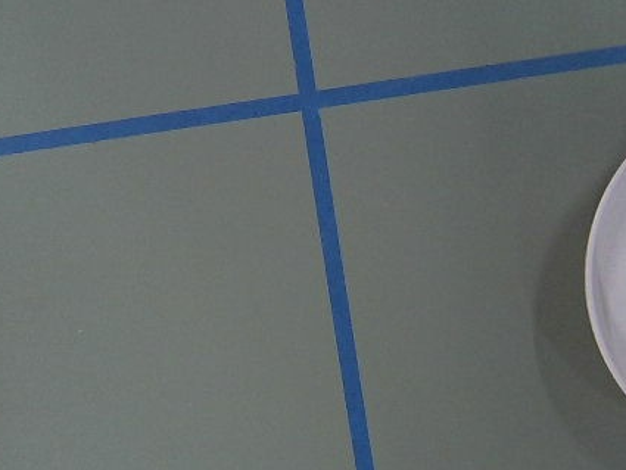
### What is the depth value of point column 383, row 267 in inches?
15.2 in

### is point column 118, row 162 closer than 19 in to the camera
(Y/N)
Y

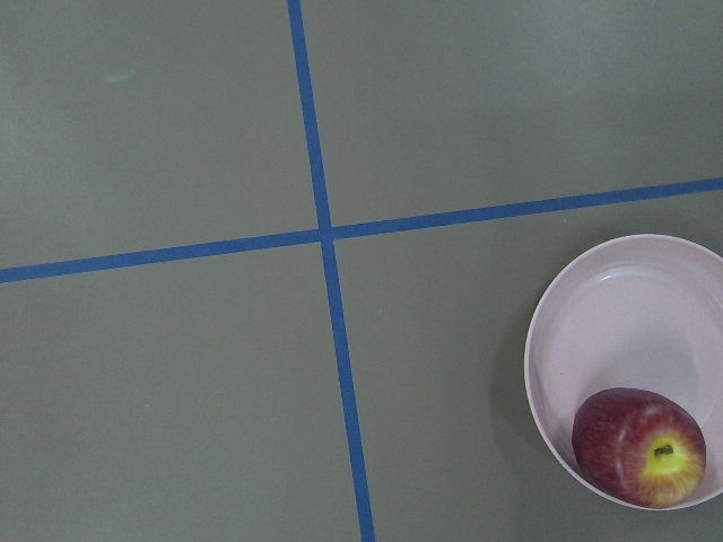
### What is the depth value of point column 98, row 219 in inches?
15.5 in

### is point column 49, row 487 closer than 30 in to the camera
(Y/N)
Y

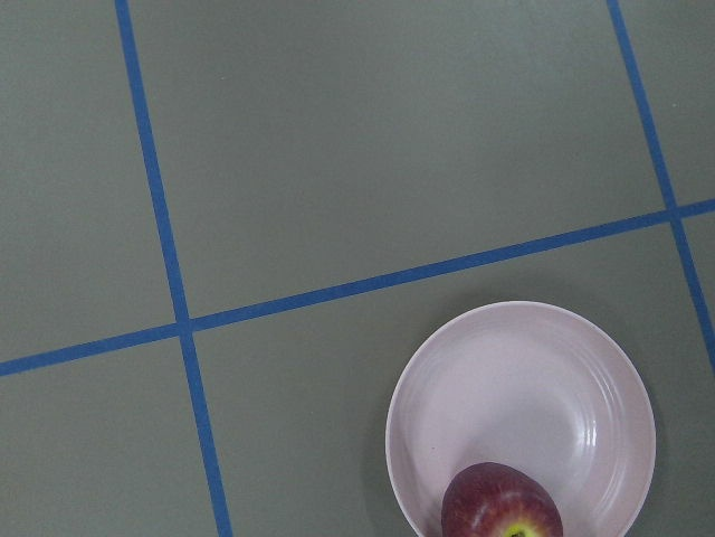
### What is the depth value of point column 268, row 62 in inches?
16.5 in

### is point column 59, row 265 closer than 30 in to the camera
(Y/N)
Y

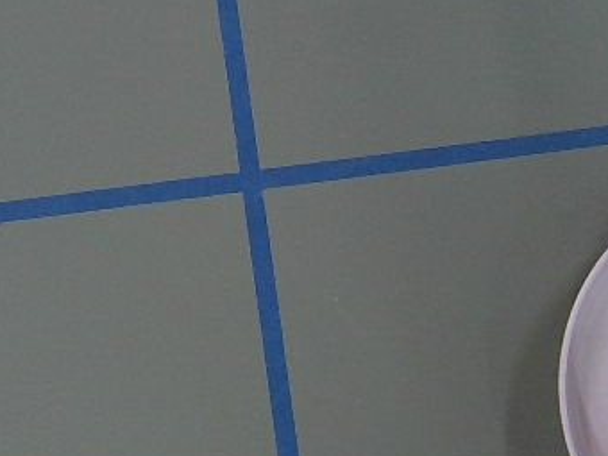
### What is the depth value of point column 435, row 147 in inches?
16.5 in

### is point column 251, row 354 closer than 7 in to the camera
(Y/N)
N

